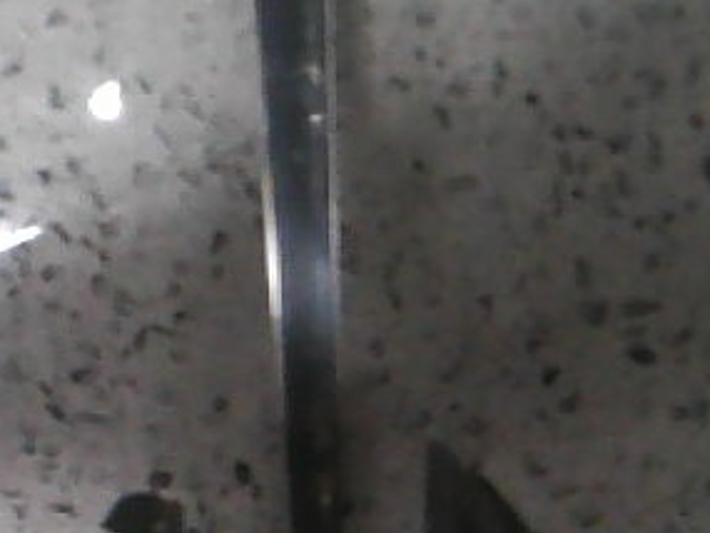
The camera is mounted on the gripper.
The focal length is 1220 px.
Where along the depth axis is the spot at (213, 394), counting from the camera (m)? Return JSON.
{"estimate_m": 0.130}
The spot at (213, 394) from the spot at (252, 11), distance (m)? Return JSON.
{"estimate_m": 0.040}
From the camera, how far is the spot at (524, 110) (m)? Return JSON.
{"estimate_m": 0.126}
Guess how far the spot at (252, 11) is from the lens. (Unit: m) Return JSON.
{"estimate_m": 0.121}
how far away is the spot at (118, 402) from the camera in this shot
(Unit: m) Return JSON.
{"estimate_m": 0.130}
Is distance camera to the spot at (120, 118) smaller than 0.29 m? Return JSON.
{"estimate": true}
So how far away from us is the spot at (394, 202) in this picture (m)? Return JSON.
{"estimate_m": 0.127}
